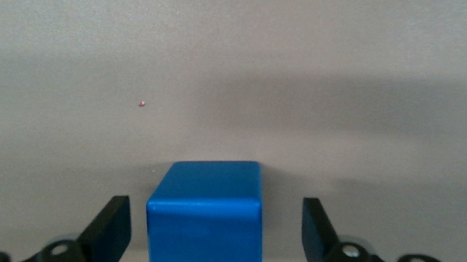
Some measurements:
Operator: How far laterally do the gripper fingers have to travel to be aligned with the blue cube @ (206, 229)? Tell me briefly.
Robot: About 0.5 centimetres left, I think.
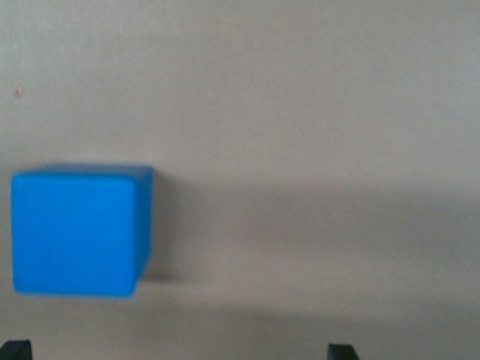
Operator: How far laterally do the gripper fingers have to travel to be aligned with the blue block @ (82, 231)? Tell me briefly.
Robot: About 4.3 centimetres left, I think.
